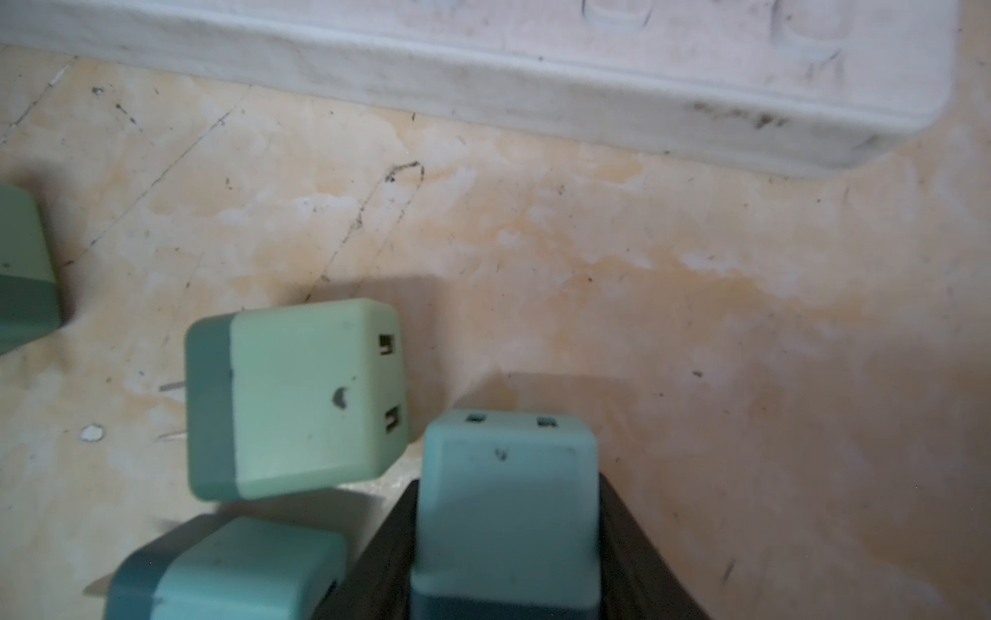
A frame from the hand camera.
Question: If a laser dot intended for the green plug at (294,397) fell on the white power strip at (483,70), would the dot be off to the left or right of where it should be?
Answer: right

Question: In this photo, which edge of the white power strip at (483,70) faces toward the green plug at (294,397): left or right?
Answer: left

Question: If you crop this photo a little at a time from the top edge, which of the white power strip at (483,70) or the teal plug at (506,510) gets cut off first?
Answer: the white power strip

